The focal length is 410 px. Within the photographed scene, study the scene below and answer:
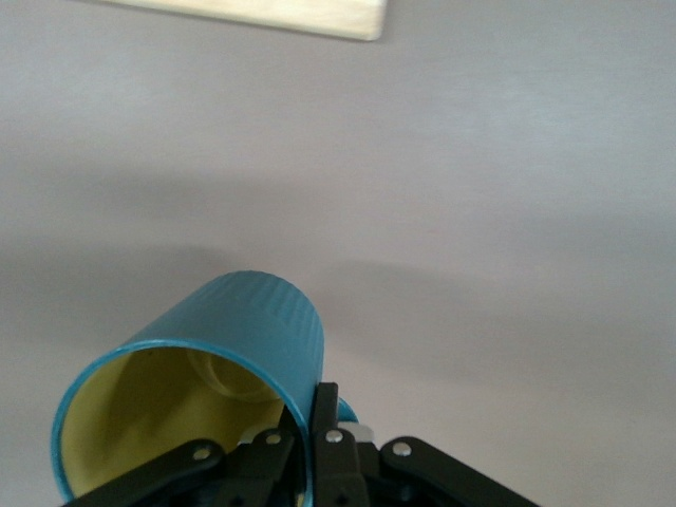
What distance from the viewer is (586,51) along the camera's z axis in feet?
0.880

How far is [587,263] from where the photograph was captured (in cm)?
30.3

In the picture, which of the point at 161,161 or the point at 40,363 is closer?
the point at 161,161

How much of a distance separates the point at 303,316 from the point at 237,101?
0.579ft

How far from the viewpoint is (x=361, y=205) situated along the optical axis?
0.297m

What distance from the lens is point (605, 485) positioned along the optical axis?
35.1cm

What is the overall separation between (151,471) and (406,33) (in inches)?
10.89

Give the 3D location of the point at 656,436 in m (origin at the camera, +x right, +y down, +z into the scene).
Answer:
(0.263, 0.151, 0.338)

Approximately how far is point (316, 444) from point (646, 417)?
34.9 cm

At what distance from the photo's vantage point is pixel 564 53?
26.9cm

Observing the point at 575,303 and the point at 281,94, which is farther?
the point at 575,303

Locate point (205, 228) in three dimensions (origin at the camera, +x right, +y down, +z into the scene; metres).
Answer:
(-0.101, -0.020, 0.304)

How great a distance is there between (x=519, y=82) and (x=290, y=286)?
21.0 centimetres

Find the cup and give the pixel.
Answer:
(201, 391)

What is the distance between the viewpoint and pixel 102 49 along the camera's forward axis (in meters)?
0.269

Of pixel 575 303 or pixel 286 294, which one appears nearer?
pixel 286 294

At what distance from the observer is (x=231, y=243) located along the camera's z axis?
0.306m

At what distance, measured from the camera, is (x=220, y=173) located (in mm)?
294
